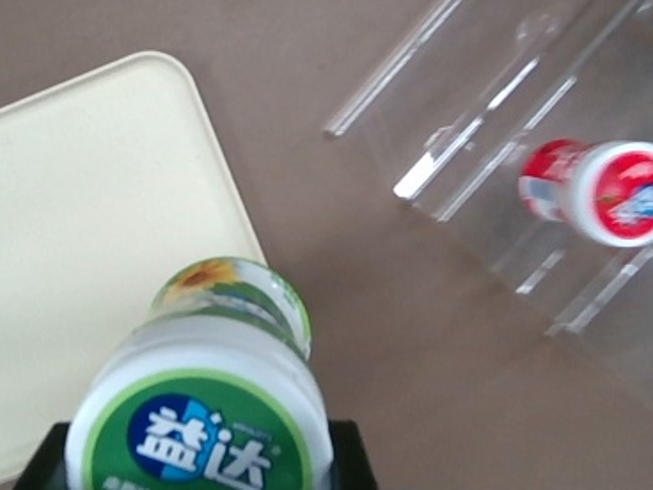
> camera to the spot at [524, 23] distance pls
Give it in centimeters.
51.2 centimeters
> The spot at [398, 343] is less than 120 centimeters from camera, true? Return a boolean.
true
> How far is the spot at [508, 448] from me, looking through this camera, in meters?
0.570 meters
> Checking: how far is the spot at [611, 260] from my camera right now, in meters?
0.548 meters
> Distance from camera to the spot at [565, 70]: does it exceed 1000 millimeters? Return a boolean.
false
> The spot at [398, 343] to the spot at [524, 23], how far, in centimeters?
25.8 centimeters
